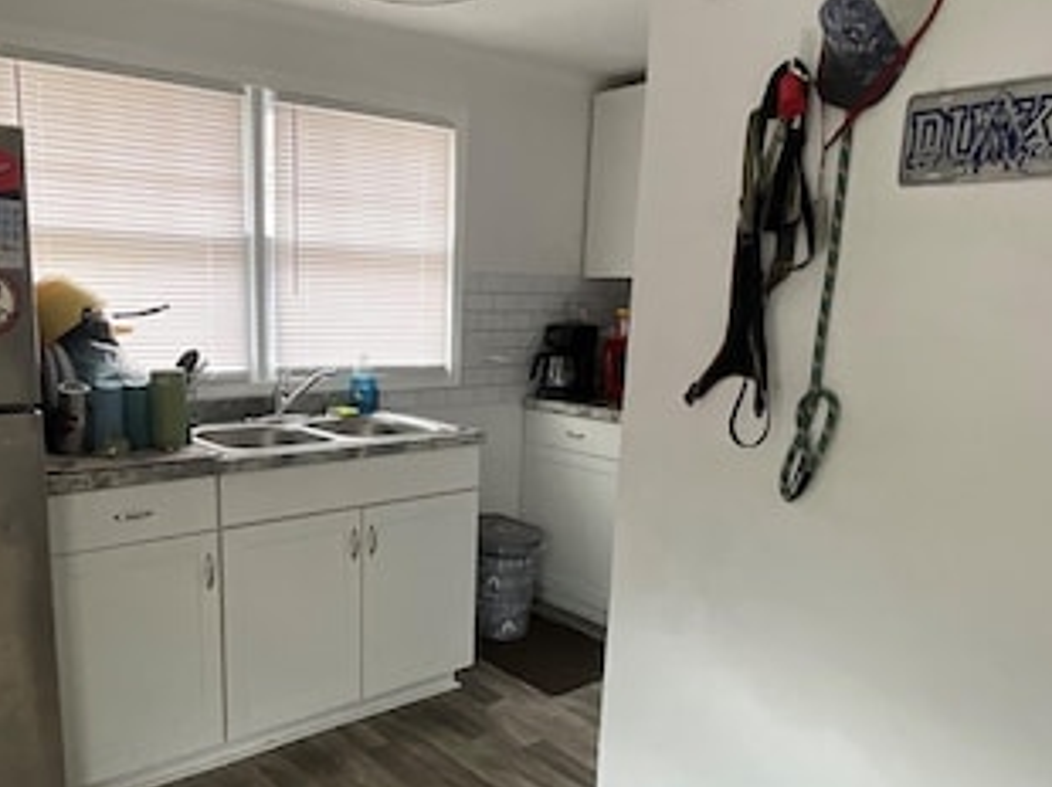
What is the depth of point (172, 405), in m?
2.344
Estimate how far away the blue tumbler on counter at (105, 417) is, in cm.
227.9
